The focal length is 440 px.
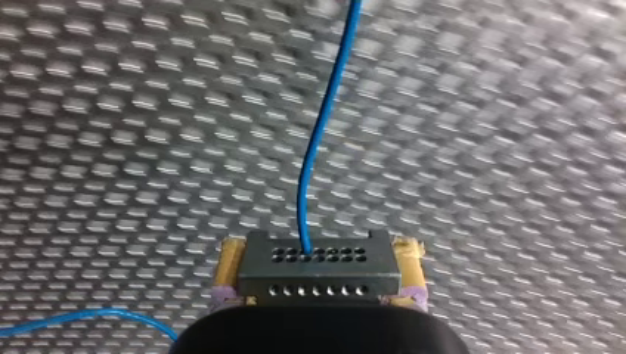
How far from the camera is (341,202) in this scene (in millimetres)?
268

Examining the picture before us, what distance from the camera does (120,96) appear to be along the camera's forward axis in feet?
0.79

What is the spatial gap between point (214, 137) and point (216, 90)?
0.092ft

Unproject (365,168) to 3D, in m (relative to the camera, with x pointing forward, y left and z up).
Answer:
(0.255, -0.029, 0.012)

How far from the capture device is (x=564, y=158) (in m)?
0.24

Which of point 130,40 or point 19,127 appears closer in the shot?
point 130,40

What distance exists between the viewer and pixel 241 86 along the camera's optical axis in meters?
0.23

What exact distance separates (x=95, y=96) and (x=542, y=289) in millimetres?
297

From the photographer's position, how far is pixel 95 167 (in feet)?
0.88

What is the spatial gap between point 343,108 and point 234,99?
0.193 feet

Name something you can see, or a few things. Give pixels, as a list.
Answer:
- dark connector (318,285)
- blue cable (319,132)

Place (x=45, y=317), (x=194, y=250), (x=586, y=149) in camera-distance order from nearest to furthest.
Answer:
(x=586, y=149)
(x=194, y=250)
(x=45, y=317)

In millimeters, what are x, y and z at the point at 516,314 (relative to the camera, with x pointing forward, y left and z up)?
(306, -138, -86)

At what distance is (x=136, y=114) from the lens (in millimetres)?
246

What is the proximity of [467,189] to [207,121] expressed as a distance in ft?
0.50

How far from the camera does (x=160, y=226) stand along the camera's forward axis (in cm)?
28.7

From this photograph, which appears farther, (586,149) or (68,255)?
(68,255)

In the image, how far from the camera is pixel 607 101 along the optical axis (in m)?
0.23
